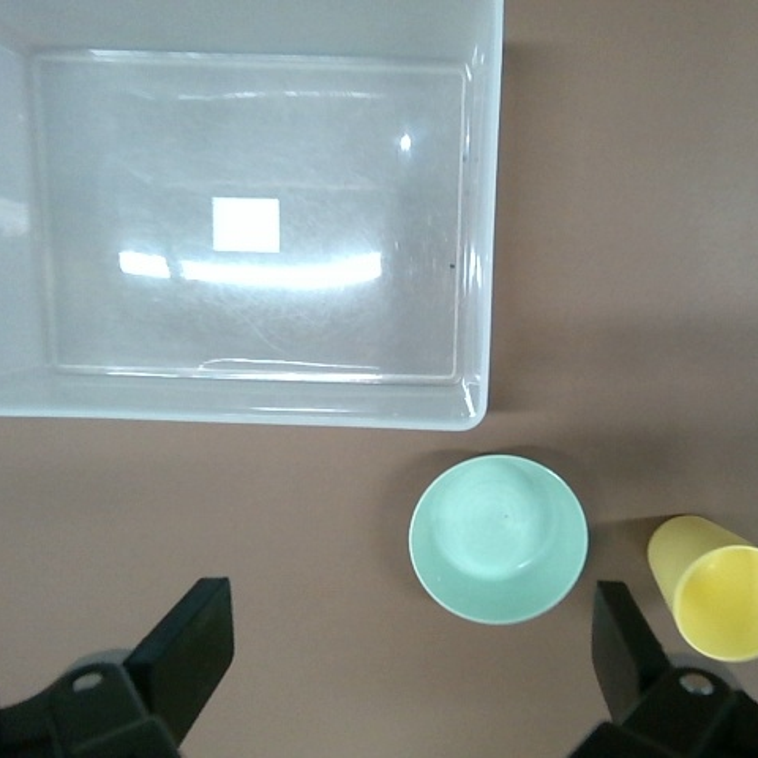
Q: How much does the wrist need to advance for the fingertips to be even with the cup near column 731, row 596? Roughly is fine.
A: 10 inches
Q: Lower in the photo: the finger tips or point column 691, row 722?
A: point column 691, row 722
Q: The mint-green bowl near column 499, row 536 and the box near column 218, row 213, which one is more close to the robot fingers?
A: the mint-green bowl
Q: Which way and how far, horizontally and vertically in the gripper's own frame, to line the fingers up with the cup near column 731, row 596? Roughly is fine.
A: right by 8 inches / down by 4 inches
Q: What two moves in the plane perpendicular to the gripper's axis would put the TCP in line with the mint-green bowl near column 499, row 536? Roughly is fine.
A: right by 2 inches / down by 3 inches
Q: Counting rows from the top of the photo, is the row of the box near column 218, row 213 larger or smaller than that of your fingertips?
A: smaller
